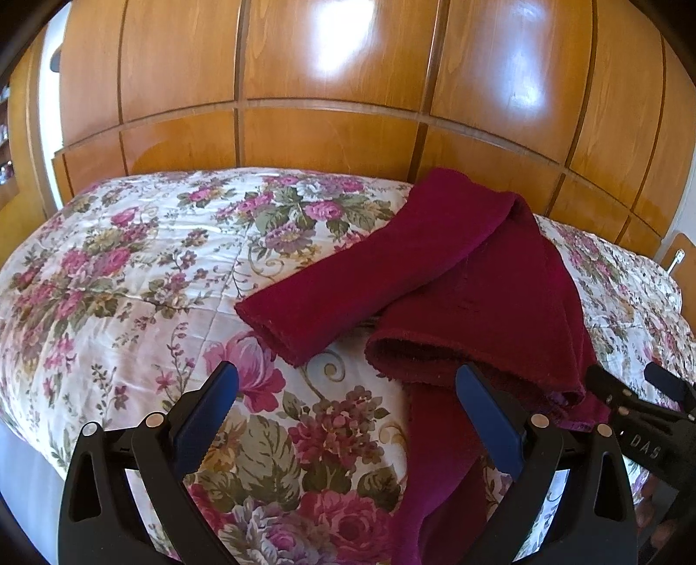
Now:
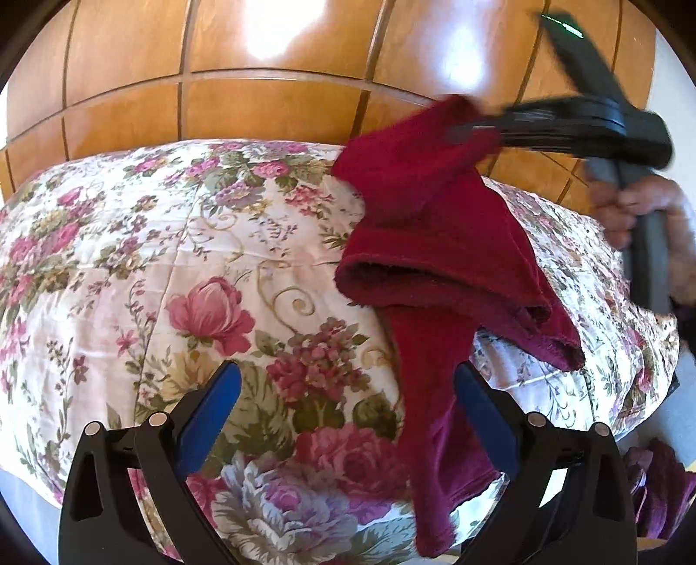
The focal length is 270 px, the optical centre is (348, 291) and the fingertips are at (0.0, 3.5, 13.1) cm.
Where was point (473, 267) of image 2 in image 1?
[503, 348]
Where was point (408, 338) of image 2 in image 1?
[427, 418]
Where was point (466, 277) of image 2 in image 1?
[493, 361]
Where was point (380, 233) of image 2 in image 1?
[416, 304]
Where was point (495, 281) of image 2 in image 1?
[525, 365]
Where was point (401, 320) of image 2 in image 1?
[424, 399]
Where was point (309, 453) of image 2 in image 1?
[312, 509]
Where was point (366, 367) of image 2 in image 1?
[381, 441]
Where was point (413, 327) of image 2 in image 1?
[434, 407]
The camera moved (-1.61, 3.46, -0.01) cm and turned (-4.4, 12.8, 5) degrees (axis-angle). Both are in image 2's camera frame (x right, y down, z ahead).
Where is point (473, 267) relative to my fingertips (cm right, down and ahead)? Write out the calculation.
Same point in image 1: (503, 348)
Lens distortion: too large to triangulate
Estimated depth ~ 17.0 cm
Right of the camera ~ 8.6 cm
Down from the camera ~ -1.7 cm
From the fingertips = (right, down, depth) - fingertips = (8.6, -1.7, 17.0) - (0.0, 3.5, 13.1) = (8.6, -5.2, 3.9) cm
Would closing now pinch that exact spot? no
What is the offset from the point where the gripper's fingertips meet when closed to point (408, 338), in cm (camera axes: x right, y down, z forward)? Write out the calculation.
Same point in image 1: (427, 418)
Lens distortion: too large to triangulate
Estimated depth ~ 15.3 cm
Right of the camera ~ 3.5 cm
Down from the camera ~ 2.8 cm
From the fingertips = (right, down, depth) - fingertips = (3.5, 2.8, 15.3) - (0.0, 3.5, 13.1) = (3.5, -0.7, 2.2) cm
Would closing now pinch that exact spot? no
